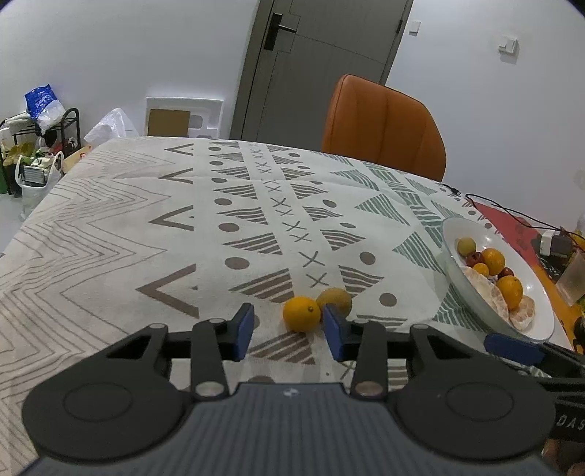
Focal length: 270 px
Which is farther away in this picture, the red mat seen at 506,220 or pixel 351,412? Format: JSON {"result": "red mat seen at 506,220"}
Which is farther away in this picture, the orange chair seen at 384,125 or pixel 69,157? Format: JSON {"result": "pixel 69,157"}
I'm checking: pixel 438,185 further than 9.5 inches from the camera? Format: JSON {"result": true}
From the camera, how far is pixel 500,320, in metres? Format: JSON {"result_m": 0.184}
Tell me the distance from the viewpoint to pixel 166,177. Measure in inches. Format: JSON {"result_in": 11.1}
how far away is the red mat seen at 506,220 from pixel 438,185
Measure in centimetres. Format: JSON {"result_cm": 26.3}
